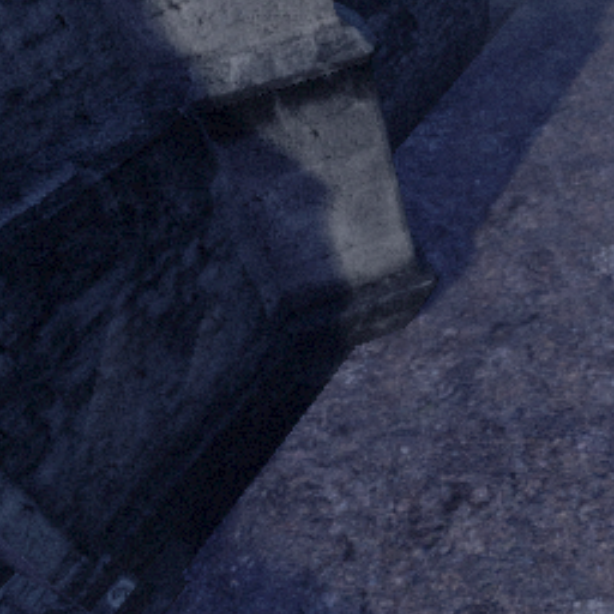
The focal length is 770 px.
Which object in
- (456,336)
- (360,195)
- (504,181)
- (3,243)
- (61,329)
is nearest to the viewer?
(3,243)

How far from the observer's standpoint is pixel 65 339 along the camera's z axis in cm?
476

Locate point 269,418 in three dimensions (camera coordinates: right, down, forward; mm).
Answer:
(-229, 875, 6182)

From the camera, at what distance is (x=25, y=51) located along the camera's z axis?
447cm

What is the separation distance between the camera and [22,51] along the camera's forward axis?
446 centimetres

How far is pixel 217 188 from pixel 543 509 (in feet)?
10.0

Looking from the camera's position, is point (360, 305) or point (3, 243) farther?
point (360, 305)

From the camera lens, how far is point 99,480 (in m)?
5.18

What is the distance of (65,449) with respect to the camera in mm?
4932

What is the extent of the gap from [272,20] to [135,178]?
130cm

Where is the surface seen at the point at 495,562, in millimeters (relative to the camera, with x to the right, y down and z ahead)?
(1218, 1640, 4744)

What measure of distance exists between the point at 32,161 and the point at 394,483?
301 cm

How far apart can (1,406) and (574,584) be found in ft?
11.2

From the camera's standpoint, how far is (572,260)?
651cm

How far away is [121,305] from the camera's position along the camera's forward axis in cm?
501

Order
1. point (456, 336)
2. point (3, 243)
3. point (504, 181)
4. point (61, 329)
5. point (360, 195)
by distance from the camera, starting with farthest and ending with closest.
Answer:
point (504, 181) → point (456, 336) → point (360, 195) → point (61, 329) → point (3, 243)

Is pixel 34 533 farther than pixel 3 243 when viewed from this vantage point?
Yes

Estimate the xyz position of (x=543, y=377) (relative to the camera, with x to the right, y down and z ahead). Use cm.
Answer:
(184, 55, 568)

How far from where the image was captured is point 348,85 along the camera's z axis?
17.1 ft

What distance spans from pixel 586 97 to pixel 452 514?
5489 mm

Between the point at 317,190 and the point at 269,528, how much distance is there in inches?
94.6

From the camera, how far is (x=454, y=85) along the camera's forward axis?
926 cm

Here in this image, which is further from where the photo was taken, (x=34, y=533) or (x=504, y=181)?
(x=504, y=181)
